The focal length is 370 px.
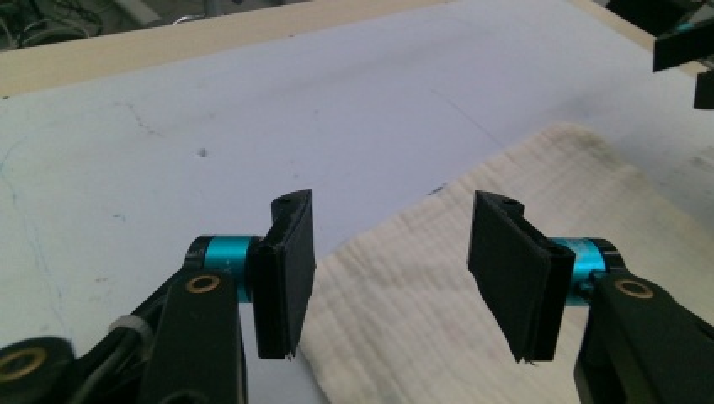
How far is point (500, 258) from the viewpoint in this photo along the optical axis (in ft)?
0.281

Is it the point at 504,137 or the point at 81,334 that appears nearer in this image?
the point at 81,334

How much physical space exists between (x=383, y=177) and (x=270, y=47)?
0.154 metres

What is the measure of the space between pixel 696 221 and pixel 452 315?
0.743 ft

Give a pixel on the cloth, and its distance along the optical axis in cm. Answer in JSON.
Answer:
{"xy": [421, 329], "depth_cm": 18.6}

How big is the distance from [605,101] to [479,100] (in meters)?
0.144

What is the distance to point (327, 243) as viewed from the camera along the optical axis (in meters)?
0.204

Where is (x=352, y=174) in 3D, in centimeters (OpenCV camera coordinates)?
(-0.3, -1.8, 23.8)

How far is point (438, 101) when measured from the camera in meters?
0.302

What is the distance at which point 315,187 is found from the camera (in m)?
0.226

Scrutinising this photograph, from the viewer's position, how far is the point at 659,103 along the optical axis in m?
0.372

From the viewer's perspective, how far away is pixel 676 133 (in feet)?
1.126

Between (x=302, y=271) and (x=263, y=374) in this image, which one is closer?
(x=302, y=271)

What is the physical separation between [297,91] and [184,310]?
9.36 inches

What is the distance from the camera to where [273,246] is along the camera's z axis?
0.075 metres

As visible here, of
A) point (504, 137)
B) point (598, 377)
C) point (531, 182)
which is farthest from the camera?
point (504, 137)

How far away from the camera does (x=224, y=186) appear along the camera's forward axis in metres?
0.214

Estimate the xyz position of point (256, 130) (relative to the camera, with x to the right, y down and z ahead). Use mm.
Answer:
(-67, -48, 245)
